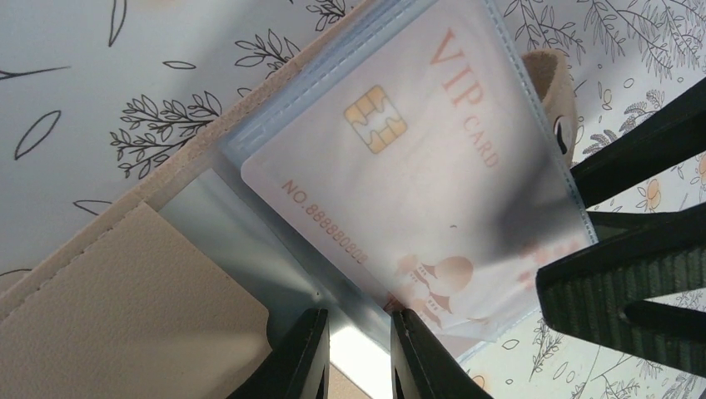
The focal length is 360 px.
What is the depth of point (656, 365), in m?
0.22
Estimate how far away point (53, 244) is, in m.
0.07
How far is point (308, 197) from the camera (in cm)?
7.3
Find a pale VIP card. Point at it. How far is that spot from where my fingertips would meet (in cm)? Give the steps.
Where the fingertips would meet: at (361, 328), depth ≈ 9.5 cm
Pale VIP card: at (410, 174), depth ≈ 7.6 cm
Ahead = object depth - fingertip depth = 7.6 - 9.5 = -1.9 cm
Right of the fingertips ≈ 1.0 cm
Down from the fingertips ≈ -3.9 cm
Distance = √(ahead² + right² + down²) = √((-1.9)² + 1.0² + (-3.9)²) = 4.5 cm
